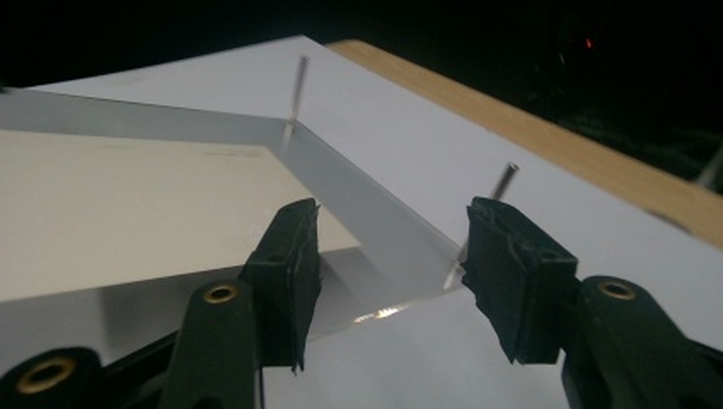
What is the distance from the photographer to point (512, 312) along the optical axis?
76 millimetres

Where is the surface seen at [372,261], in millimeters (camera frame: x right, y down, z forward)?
(7, 34, 223)

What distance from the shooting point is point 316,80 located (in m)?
0.436

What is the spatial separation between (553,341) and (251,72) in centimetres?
46.7

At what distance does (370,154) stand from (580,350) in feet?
0.850

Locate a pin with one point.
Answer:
(505, 183)

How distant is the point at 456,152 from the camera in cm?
31.1

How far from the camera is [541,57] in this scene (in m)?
1.499

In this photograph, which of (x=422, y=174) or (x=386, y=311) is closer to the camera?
(x=386, y=311)

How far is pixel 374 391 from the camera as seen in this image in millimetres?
165

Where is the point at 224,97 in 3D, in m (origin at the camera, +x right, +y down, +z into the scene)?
(-0.152, -0.118, 0.410)

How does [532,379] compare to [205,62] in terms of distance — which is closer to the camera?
[532,379]

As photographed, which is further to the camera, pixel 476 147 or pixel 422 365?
pixel 476 147

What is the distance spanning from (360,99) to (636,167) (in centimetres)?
26.1

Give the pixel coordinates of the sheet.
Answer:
(128, 205)

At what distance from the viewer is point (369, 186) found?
280 mm

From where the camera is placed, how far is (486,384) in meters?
0.166

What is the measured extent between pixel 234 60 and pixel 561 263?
51.9 centimetres

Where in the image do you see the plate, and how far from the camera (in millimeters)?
(367, 212), 257 millimeters

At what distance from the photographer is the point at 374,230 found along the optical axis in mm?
243
